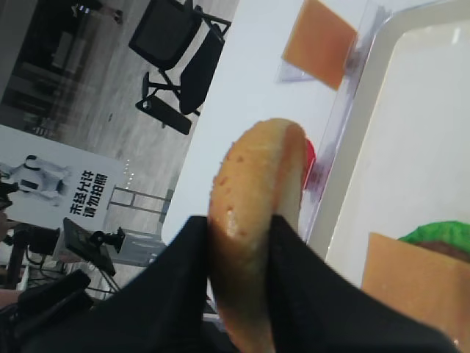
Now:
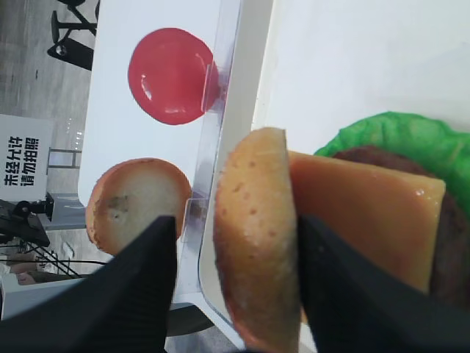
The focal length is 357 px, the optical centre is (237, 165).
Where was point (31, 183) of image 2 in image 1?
[92, 215]
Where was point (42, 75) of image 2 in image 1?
[116, 119]
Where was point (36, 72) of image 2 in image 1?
[110, 115]
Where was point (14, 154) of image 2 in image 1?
[84, 186]
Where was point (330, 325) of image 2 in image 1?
on the gripper
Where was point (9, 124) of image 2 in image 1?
[85, 159]
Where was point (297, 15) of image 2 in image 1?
[388, 137]
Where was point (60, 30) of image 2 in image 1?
[149, 88]
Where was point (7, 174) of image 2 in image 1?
[74, 203]
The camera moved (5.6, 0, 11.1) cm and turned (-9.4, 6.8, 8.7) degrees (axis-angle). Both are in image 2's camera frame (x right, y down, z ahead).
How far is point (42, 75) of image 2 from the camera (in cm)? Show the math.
Match in image 1: (116, 119)
Lens distortion: small
With the camera's turn undone = (116, 119) rotated by (9.4, -6.8, -8.7) degrees = (51, 78)
Parallax in x = 51 - 42 = 9 px, too small to triangulate
Depth by eye ≈ 554.8 cm
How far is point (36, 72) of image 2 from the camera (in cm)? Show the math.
Match in image 1: (110, 115)
Lens distortion: small
With the camera's turn undone = (110, 115) rotated by (9.4, -6.8, -8.7) degrees = (43, 74)
Parallax in x = 43 - 36 = 7 px, too small to triangulate
Depth by eye ≈ 593.7 cm
